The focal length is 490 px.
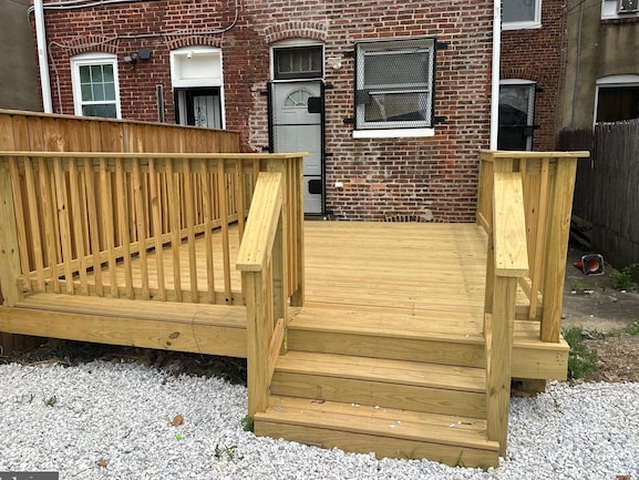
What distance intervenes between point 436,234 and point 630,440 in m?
3.35

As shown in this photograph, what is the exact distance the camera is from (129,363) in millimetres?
3475

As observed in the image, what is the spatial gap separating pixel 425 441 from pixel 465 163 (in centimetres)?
478

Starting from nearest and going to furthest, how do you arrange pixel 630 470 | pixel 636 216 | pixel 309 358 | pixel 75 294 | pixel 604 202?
pixel 630 470 < pixel 309 358 < pixel 75 294 < pixel 636 216 < pixel 604 202

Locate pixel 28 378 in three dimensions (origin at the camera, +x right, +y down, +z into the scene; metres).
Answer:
(-1.89, 0.90, 3.22)

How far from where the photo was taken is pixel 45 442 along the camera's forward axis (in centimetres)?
258

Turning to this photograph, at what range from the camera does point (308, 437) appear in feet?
8.22

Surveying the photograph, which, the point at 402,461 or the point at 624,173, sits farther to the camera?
the point at 624,173

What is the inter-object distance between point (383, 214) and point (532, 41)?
583cm

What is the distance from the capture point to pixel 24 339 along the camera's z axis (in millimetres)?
3671

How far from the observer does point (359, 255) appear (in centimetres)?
473

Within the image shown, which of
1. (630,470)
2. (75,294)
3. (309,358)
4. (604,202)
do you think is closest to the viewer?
(630,470)

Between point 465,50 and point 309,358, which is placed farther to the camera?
point 465,50

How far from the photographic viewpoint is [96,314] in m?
3.23

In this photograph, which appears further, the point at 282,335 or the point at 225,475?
the point at 282,335

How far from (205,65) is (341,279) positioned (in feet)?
15.4

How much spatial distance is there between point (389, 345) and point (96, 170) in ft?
7.03

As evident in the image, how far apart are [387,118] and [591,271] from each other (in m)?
3.30

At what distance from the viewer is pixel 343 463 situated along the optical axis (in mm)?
2376

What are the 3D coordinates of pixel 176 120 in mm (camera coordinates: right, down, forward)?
(-2140, -1793, 7362)

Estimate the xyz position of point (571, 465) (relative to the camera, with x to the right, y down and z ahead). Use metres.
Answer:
(1.21, 1.08, 2.34)

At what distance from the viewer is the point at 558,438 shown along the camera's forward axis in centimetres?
256

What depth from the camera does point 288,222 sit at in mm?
3043
